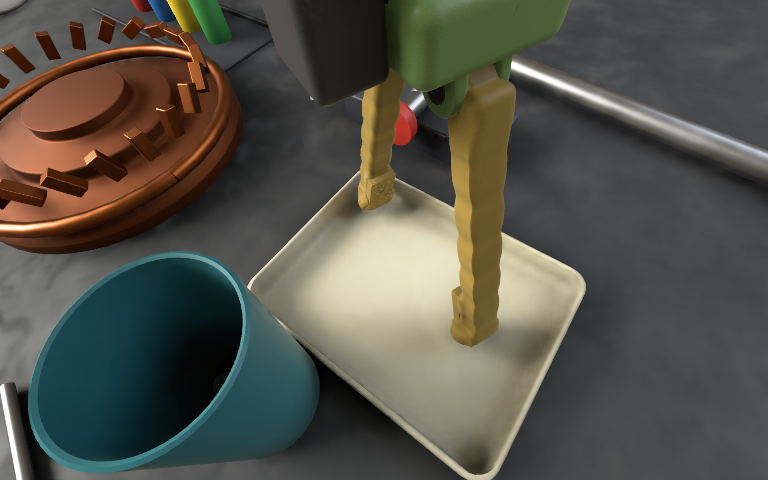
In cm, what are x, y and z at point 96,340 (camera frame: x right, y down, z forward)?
(-10.5, 3.7, 12.8)

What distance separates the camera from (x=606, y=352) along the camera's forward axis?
0.204m

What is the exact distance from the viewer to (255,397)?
119 millimetres

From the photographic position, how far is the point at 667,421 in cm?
18.4

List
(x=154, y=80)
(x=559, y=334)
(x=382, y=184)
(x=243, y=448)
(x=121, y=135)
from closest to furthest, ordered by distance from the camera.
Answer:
(x=243, y=448), (x=559, y=334), (x=382, y=184), (x=121, y=135), (x=154, y=80)

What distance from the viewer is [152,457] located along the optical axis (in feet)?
0.307

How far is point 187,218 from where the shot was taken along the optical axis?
27.7 centimetres

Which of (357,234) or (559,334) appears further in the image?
(357,234)

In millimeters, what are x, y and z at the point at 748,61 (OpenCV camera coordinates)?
(347, -170, 332)

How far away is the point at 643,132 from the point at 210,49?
444 mm

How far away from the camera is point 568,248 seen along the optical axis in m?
0.241

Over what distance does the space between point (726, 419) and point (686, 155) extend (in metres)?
0.196

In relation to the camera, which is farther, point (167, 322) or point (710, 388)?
point (710, 388)

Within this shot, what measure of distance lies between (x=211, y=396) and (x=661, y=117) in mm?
371

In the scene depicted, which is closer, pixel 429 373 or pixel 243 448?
pixel 243 448

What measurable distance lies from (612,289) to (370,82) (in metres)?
0.213

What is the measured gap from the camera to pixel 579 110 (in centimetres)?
31.2

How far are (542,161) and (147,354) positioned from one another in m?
0.290

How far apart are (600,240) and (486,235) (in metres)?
0.155

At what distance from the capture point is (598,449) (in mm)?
180

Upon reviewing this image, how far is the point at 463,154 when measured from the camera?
10.9cm

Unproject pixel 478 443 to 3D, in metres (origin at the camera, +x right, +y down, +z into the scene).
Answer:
(0.049, 0.106, 0.181)

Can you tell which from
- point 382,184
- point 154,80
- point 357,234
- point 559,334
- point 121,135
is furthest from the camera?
point 154,80
